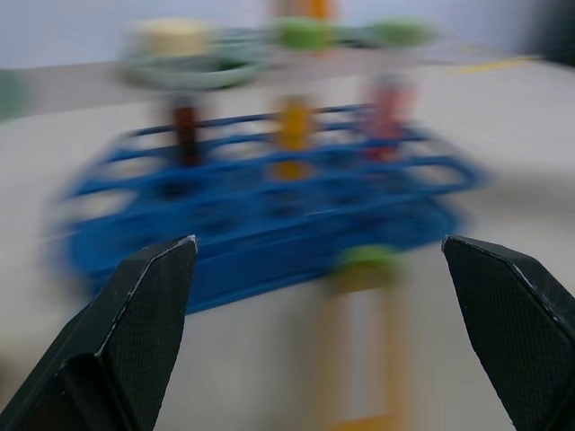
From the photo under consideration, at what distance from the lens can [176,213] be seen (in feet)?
0.614

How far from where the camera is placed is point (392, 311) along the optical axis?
0.606ft

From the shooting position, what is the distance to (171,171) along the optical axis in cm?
21.5

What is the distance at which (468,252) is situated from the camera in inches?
3.48

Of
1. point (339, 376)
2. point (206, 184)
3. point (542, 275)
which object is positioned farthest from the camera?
point (206, 184)

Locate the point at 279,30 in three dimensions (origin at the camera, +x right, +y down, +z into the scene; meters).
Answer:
(-0.004, -0.104, 0.197)

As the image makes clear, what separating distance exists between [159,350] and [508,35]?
1.106m

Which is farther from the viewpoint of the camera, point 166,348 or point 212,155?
point 212,155

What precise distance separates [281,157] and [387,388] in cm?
14.5

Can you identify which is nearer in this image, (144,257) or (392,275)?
(144,257)

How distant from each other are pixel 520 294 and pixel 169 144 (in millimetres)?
196

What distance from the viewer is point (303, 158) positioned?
23.4cm

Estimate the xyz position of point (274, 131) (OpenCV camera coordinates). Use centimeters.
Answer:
(-0.9, -5.8, 24.1)

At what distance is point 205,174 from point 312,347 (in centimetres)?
11.7

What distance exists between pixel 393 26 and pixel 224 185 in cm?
14.2

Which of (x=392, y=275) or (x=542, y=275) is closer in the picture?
(x=542, y=275)

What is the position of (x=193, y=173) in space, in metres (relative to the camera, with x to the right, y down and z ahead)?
(-0.056, -0.026, 0.214)

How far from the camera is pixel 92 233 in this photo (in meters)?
0.171

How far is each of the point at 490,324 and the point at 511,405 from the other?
0.63 inches

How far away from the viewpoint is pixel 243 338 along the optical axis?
0.173 m

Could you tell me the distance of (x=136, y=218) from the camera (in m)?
0.182

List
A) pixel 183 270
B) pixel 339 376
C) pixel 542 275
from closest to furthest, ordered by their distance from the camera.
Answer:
pixel 542 275 < pixel 183 270 < pixel 339 376

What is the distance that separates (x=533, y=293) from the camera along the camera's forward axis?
6.6 centimetres
